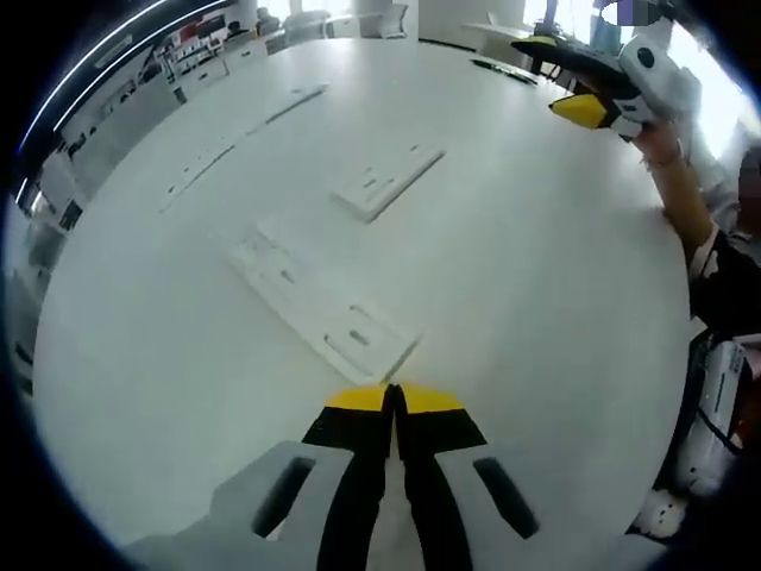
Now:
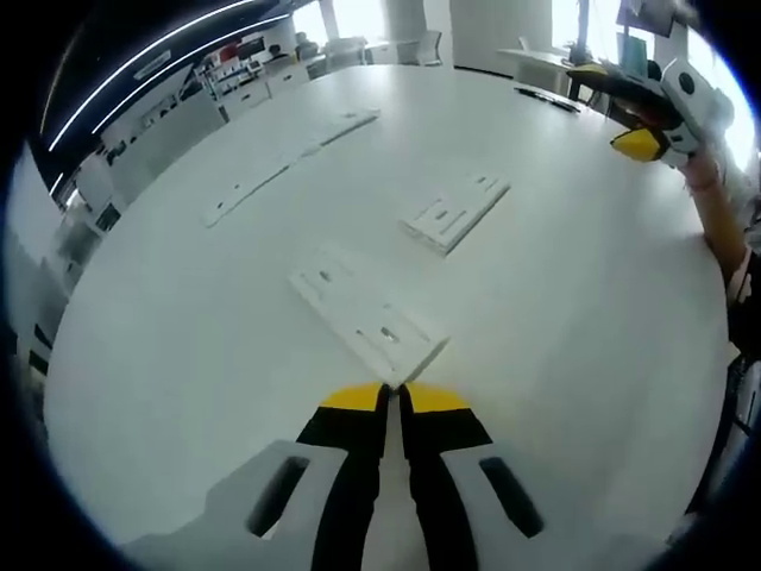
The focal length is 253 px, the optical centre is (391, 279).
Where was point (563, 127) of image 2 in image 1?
[516, 99]
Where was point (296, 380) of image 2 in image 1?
[236, 348]
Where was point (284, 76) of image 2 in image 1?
[243, 53]
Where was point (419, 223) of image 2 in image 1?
[347, 193]
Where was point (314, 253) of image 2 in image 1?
[252, 228]
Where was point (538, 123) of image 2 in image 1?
[490, 94]
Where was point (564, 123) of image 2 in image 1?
[518, 94]
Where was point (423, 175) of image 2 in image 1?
[360, 146]
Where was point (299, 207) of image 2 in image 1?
[241, 185]
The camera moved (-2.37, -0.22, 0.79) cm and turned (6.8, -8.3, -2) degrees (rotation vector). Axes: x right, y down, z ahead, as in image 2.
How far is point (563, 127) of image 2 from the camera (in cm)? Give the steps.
In image 1: (516, 99)
Lens distortion: too large to triangulate
Estimated depth ≈ 27.9 cm
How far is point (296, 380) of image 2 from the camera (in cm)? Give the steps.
In image 1: (236, 348)
Lens distortion: too large to triangulate
Estimated depth ≈ 13.1 cm
